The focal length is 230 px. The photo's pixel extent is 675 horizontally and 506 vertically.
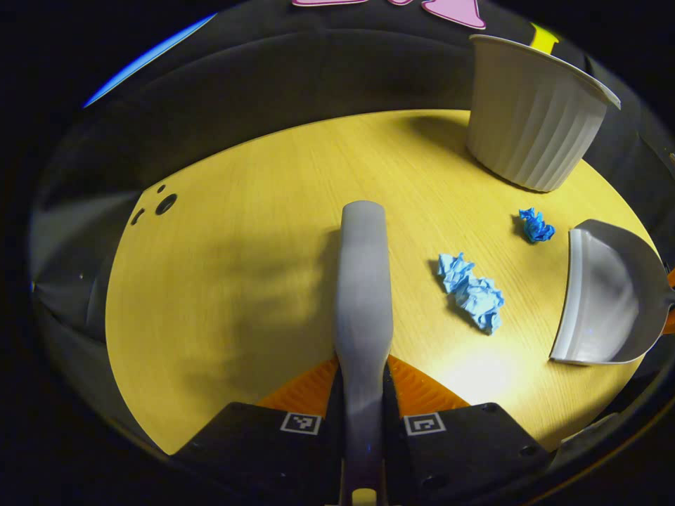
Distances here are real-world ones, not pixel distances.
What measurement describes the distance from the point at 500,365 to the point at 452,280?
10.0 cm

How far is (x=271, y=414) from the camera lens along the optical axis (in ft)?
0.23

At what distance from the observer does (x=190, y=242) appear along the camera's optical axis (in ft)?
0.81

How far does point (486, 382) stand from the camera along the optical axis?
0.407 feet

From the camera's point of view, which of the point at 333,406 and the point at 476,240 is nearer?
the point at 333,406

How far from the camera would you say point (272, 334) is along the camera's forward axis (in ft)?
0.57

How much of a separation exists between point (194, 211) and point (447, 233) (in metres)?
0.33

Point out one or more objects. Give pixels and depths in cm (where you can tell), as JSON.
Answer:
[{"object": "ribbed white garbage bin", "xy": [530, 119]}, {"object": "grey broom", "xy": [363, 281], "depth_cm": 14.0}, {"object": "yellow wood-grain worktop", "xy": [252, 281], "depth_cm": 20.6}, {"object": "smaller dark blue wad", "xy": [536, 225], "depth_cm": 17.0}, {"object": "light blue paper wad", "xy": [472, 293], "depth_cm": 15.3}]

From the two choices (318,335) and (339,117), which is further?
(339,117)

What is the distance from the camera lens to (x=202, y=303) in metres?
0.20

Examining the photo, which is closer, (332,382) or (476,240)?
(332,382)

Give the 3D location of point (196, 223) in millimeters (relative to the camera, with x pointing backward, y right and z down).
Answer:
(-263, -195, -47)

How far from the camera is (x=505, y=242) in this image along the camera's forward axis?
0.635ft

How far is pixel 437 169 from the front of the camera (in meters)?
0.27

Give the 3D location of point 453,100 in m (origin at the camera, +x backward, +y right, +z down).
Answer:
(-0.346, 0.247, -0.398)

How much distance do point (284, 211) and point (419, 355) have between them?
21.5cm

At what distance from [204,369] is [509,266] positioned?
32.3 centimetres

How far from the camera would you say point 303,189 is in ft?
0.88
